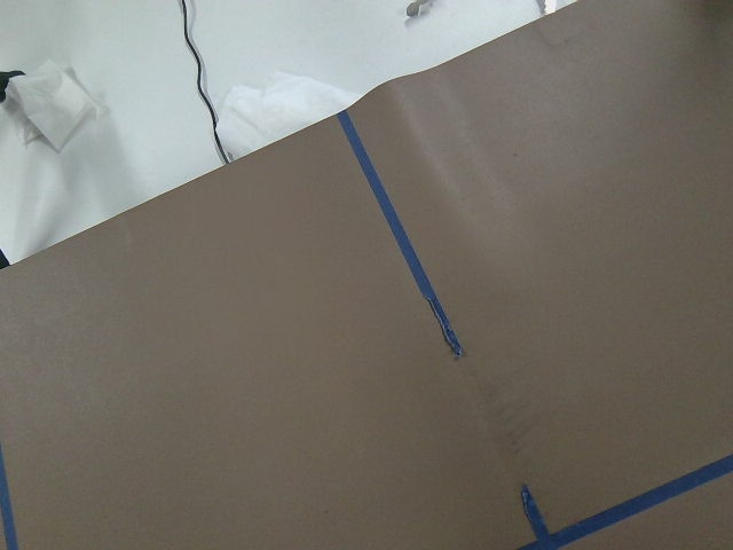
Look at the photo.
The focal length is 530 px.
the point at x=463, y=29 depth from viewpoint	62.9 centimeters
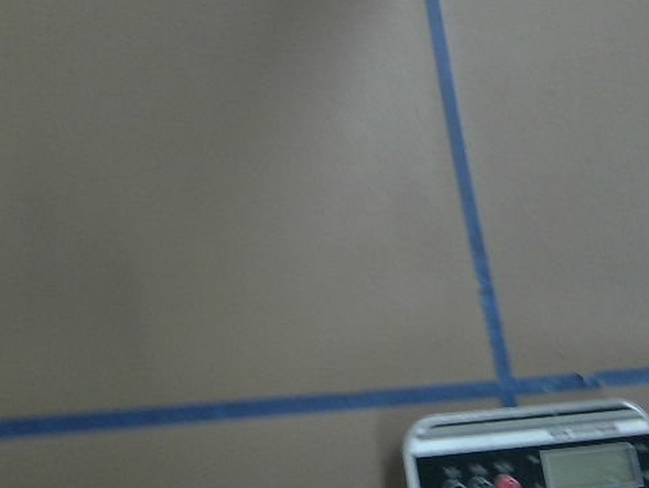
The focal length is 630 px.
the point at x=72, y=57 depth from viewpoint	37.9 centimeters
